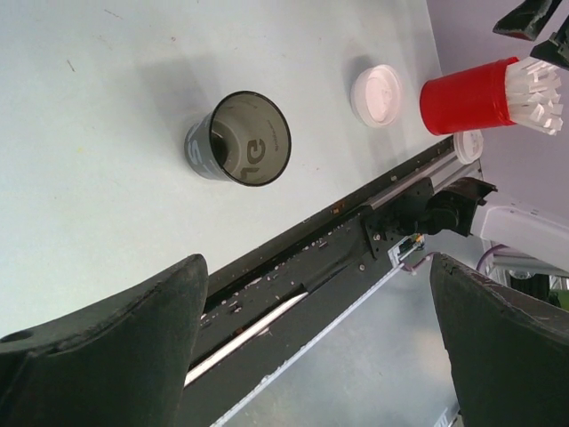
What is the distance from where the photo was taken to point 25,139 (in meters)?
0.340

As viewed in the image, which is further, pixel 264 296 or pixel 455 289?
pixel 264 296

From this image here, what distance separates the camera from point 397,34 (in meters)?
0.641

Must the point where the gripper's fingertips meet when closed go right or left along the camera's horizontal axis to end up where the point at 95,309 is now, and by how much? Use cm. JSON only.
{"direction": "left", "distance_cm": 5.9}

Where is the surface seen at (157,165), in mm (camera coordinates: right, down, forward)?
(-128, -49, 404)

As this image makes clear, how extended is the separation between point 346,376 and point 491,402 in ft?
1.686

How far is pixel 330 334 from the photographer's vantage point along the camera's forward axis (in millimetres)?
543

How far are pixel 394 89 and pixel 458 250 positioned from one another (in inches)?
14.83

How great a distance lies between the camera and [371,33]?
60.1 centimetres

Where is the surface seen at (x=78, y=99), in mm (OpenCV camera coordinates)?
(-185, -103, 363)

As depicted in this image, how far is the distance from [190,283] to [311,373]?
1.454 ft

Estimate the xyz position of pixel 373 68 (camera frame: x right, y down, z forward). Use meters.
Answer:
(0.132, -0.214, 0.551)

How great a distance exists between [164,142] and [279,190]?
152 mm

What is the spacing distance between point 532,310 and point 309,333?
1.505 feet

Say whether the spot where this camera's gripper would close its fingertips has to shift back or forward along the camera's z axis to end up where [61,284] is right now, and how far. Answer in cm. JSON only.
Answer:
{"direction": "forward", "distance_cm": 20.7}

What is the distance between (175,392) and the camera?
0.119 meters

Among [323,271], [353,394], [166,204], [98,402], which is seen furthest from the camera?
[353,394]

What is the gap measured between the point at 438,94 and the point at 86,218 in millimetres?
580

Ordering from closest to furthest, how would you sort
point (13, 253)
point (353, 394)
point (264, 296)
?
point (13, 253), point (264, 296), point (353, 394)

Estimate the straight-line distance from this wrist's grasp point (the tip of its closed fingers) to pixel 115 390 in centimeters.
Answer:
8.2

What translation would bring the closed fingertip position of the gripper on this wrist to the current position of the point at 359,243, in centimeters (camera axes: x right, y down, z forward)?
(10.3, 2.7, 43.1)

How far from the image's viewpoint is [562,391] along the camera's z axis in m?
0.062

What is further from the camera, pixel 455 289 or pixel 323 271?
pixel 323 271

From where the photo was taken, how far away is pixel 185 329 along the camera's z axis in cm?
12.7

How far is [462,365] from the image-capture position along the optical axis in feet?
0.361

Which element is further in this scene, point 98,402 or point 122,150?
point 122,150

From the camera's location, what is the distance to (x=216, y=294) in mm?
445
